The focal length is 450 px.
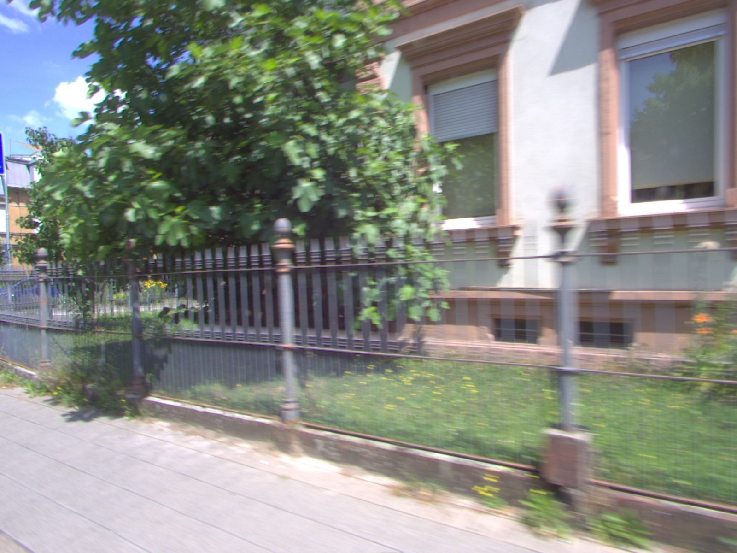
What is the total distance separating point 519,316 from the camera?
566 cm

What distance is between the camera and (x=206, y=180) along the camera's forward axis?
413 cm

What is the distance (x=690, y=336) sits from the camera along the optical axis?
409cm

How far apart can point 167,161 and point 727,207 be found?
5.61 m

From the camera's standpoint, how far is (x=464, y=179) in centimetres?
647

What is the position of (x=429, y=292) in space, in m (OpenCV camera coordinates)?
(0.67, 0.17, 4.93)

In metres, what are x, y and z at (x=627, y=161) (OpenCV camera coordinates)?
(3.02, -1.29, 5.17)

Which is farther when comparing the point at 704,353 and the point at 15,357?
the point at 15,357

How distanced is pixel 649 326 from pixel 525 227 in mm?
1755

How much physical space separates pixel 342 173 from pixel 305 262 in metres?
1.42

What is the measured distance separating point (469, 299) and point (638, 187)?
2.36 meters

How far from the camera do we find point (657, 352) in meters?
4.80

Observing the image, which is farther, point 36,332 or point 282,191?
point 36,332

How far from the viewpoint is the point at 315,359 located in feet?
20.5

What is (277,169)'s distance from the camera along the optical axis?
4.02 m

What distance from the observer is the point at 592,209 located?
5171 mm

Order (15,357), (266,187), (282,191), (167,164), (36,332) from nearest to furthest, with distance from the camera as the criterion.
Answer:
(167,164) < (266,187) < (282,191) < (36,332) < (15,357)

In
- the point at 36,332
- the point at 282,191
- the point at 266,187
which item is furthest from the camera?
the point at 36,332

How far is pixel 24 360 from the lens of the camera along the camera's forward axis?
6.46 m

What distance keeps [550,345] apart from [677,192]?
2184 mm

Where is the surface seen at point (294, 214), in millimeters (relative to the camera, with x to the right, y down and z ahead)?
(-724, -584, 4513)

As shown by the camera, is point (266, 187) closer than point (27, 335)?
Yes

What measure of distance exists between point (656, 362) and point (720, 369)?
80 centimetres
